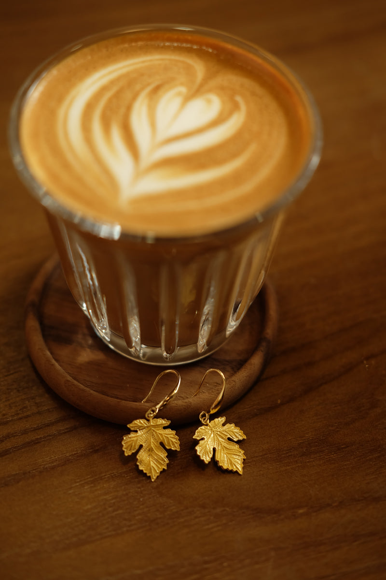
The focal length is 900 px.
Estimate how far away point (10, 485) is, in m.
0.288
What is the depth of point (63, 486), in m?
0.288
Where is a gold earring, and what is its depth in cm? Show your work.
Pixel: (152, 435)
Edges: (144, 472), (167, 369)
Size in the image = sqrt((167 - 144)**2 + (472 - 369)**2) = 106 px
True size ~ 3.4 cm
Distance from the camera = focal length * true size / size in the image = 900 * 3.4 / 106 = 28.9 cm
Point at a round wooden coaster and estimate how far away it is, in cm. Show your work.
Pixel: (128, 376)
Edges: (27, 343), (260, 373)
Size in the image = sqrt((260 - 27)**2 + (373 - 343)**2) = 235 px
True size ~ 8.1 cm
Distance from the camera = focal length * true size / size in the image = 900 * 8.1 / 235 = 31.0 cm
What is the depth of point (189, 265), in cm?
26.8
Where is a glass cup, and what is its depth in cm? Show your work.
Pixel: (159, 268)
Edges: (162, 363), (171, 25)
Size in the image = sqrt((171 - 162)**2 + (363 - 25)**2) = 338 px
True size ~ 10.6 cm
Distance from the camera = focal length * true size / size in the image = 900 * 10.6 / 338 = 28.2 cm
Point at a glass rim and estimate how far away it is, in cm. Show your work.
Pixel: (151, 237)
Edges: (10, 146), (321, 134)
Size in the image = sqrt((321 - 10)**2 + (146 - 134)**2) = 311 px
True size ~ 9.3 cm
Distance from the camera = focal length * true size / size in the image = 900 * 9.3 / 311 = 26.9 cm
